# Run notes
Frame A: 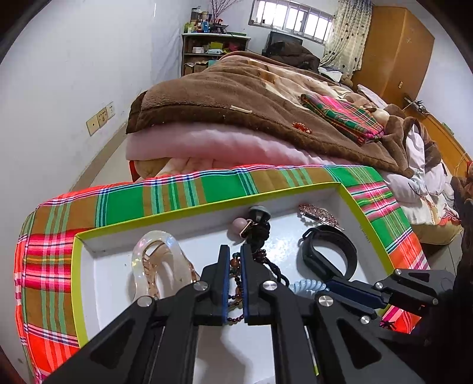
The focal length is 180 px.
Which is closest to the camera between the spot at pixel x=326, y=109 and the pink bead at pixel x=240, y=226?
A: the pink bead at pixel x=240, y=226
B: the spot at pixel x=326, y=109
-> A: the pink bead at pixel x=240, y=226
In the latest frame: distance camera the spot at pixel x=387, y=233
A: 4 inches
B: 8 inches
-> B: 8 inches
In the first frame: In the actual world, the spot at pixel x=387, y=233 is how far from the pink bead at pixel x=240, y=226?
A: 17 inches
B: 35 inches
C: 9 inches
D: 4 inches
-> C: 9 inches
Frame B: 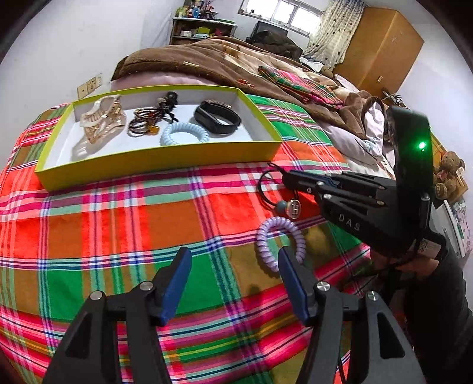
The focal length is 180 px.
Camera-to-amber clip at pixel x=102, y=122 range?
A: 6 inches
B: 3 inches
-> A: 6 inches
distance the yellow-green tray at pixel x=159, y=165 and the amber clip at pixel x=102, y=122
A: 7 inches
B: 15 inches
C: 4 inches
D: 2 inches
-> C: 4 inches
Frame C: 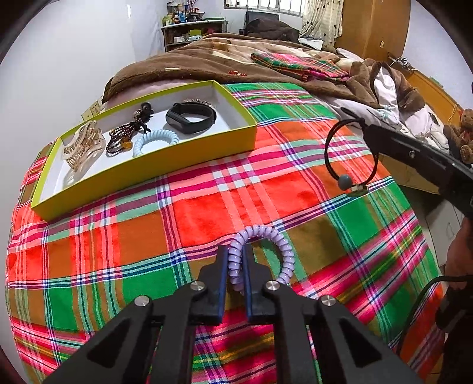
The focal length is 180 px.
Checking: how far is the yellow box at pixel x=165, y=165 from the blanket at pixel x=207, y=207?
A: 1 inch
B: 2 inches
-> B: 2 inches
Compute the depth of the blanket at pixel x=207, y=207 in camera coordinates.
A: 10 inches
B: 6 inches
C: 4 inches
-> B: 6 inches
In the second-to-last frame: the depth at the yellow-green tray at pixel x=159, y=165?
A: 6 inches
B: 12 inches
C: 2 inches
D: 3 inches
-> A: 6 inches
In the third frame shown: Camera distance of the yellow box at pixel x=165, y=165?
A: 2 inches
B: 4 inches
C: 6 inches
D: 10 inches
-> C: 6 inches
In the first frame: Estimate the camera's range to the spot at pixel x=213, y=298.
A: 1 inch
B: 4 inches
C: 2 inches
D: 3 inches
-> D: 3 inches
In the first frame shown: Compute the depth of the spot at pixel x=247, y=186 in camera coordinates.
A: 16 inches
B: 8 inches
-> B: 8 inches
